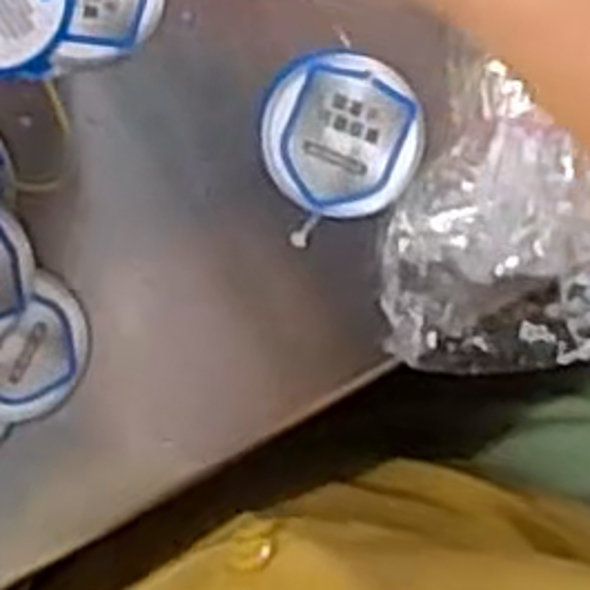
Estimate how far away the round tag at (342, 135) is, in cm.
45.6
